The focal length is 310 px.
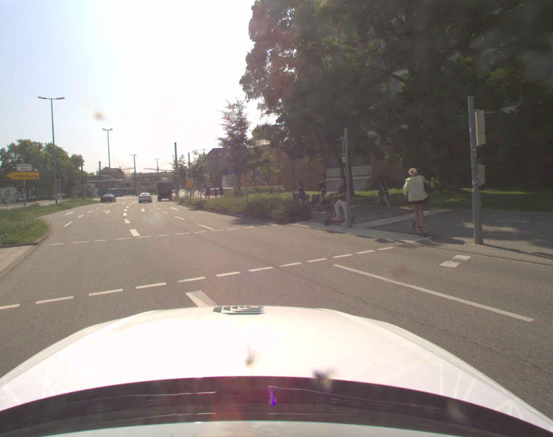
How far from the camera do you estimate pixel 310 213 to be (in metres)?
15.1

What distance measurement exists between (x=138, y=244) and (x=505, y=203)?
13902 millimetres

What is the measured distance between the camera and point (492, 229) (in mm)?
9730

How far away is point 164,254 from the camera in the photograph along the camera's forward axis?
754cm

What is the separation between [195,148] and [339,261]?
24.5 m

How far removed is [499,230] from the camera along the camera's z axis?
380 inches

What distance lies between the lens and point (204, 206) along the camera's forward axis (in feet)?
80.5

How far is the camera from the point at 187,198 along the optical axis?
36.7 meters

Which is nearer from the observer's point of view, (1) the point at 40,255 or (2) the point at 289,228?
(1) the point at 40,255

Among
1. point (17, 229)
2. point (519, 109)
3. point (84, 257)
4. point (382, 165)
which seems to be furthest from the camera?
point (382, 165)

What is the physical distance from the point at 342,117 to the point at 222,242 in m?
11.1

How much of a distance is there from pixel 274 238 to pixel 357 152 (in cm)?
1181

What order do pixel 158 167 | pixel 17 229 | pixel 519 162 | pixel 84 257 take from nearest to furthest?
pixel 84 257, pixel 17 229, pixel 519 162, pixel 158 167

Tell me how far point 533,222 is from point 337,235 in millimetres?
5669

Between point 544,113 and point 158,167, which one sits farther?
point 158,167

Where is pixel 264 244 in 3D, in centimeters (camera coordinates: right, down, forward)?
(-38, 71, 886)

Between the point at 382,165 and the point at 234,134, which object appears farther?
the point at 382,165

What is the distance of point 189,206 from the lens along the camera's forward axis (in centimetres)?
3008

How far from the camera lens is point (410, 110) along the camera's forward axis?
16058 millimetres

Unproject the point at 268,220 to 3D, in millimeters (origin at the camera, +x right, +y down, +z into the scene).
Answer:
(-444, 85, 14762)

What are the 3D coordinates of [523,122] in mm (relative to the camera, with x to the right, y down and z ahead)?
(10683, -4213, 14905)

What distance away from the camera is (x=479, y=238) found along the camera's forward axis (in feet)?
26.7

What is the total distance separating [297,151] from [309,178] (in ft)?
51.9
